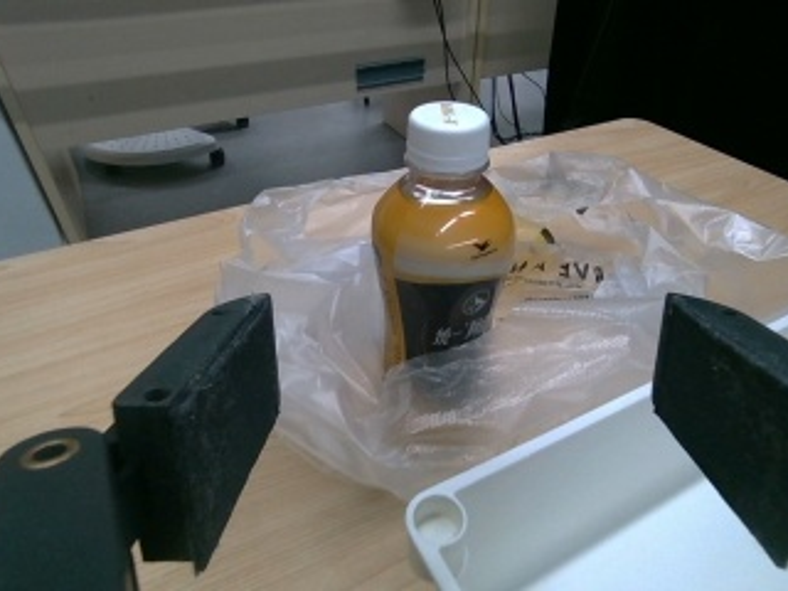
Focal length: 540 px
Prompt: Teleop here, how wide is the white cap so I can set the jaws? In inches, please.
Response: 1.1

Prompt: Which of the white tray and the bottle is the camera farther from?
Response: white tray

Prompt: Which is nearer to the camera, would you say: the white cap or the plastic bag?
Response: white cap

